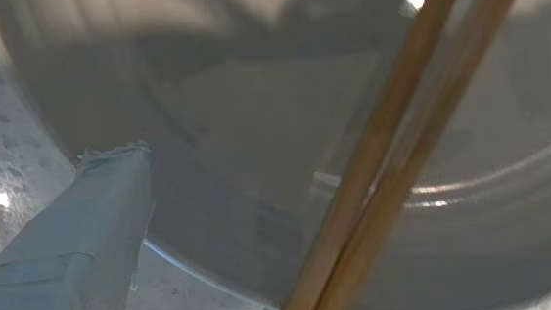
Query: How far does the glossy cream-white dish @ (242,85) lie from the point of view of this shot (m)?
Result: Around 0.156m.
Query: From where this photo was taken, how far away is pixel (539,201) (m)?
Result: I'd estimate 0.165m.
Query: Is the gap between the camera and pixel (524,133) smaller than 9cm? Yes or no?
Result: no
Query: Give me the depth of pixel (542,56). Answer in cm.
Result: Around 15.8cm.
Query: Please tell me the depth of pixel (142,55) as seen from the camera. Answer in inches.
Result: 5.8in.
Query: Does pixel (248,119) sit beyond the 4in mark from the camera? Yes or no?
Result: yes
